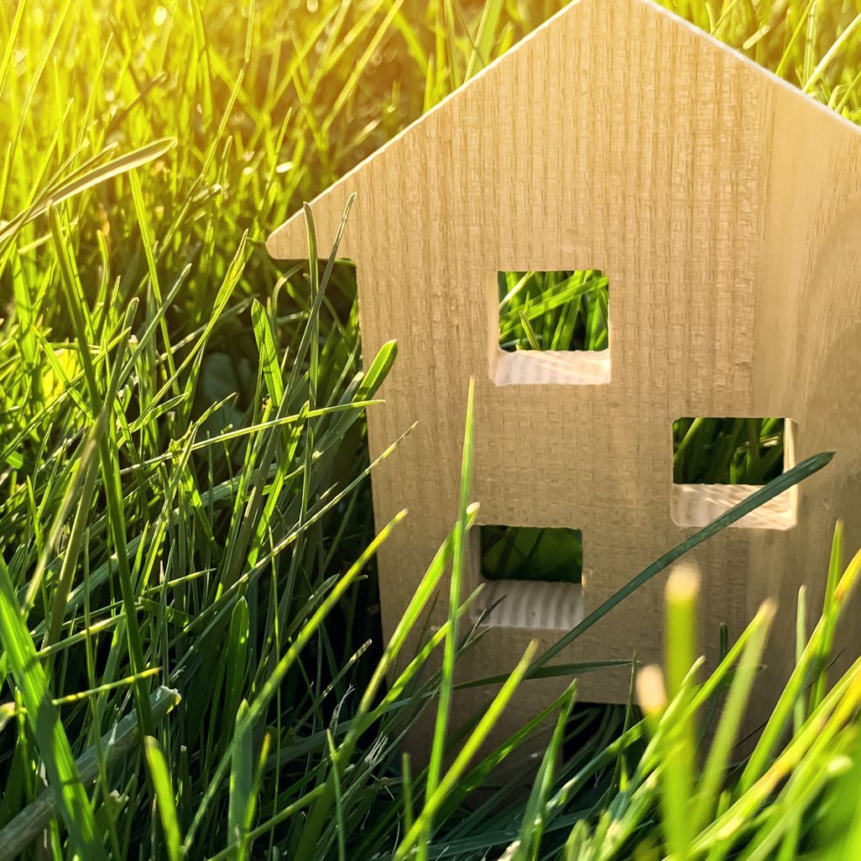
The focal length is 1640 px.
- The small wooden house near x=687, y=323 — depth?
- 25.3cm
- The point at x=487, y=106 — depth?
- 24.8cm
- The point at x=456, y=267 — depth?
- 25.8cm
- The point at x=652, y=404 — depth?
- 25.9cm
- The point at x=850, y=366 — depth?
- 24.9cm
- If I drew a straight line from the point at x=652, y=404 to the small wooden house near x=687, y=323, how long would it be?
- 1.5cm
